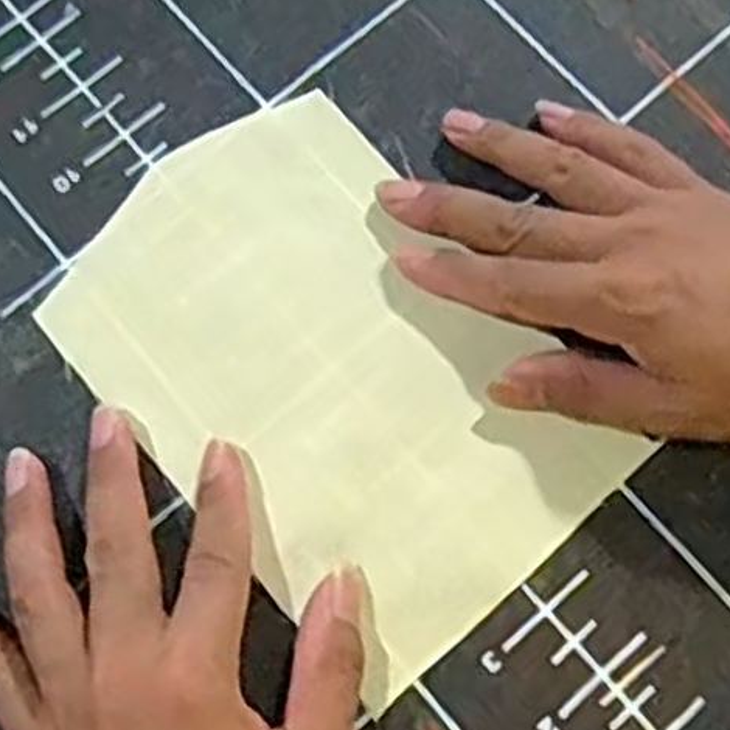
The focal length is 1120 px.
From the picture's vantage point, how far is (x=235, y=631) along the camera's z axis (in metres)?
0.366

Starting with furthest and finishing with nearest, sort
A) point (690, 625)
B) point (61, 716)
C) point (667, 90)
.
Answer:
point (667, 90), point (690, 625), point (61, 716)

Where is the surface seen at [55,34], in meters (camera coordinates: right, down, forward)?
(-0.127, -0.136, 0.452)

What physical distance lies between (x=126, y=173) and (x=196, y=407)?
0.100m

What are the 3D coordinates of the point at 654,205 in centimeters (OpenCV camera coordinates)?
(10.3, -5.6, 39.4)

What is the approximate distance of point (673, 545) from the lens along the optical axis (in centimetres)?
40.3

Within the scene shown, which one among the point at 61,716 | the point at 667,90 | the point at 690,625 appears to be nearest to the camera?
the point at 61,716

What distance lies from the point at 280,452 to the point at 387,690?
0.296ft

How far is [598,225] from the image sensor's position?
15.37 inches

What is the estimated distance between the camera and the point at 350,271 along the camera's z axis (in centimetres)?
42.6

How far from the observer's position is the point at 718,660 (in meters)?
0.394

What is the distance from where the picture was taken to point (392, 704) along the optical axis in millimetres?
392

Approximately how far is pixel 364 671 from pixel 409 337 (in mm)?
120

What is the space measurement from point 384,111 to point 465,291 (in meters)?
0.088

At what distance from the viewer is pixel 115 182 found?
43.8cm

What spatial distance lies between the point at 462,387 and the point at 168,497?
11.4 cm

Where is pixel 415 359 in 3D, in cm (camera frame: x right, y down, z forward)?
(1.9, -0.2, 41.8)

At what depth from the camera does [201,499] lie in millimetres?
396

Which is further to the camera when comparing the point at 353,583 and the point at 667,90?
the point at 667,90

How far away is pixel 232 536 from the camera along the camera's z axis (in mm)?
384

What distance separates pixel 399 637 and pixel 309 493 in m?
0.059

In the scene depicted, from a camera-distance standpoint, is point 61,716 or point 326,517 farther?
point 326,517

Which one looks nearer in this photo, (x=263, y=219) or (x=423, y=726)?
(x=423, y=726)
